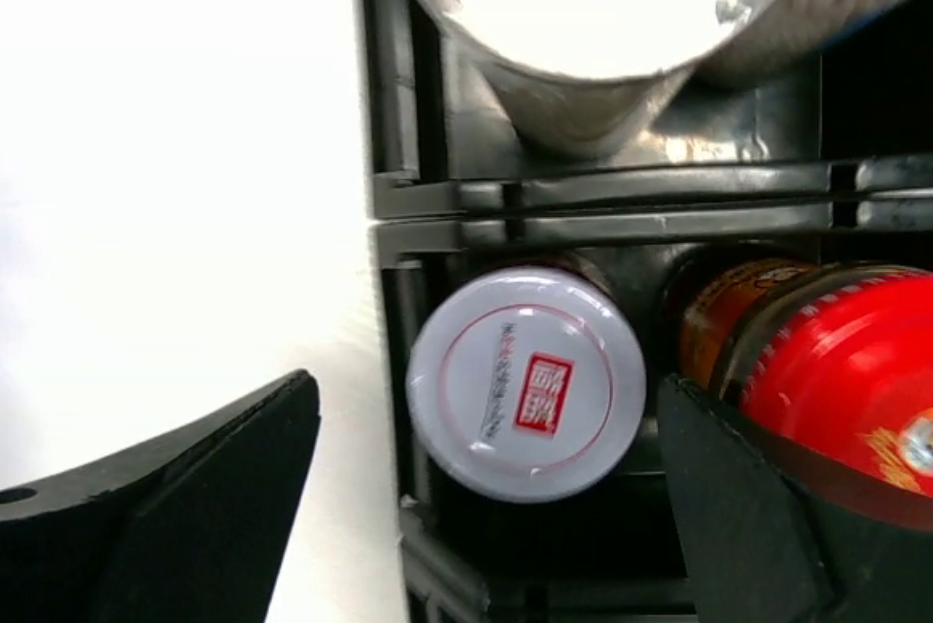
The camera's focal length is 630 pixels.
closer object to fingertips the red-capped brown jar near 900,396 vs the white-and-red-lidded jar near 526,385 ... The white-and-red-lidded jar
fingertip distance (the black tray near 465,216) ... 2.2 in
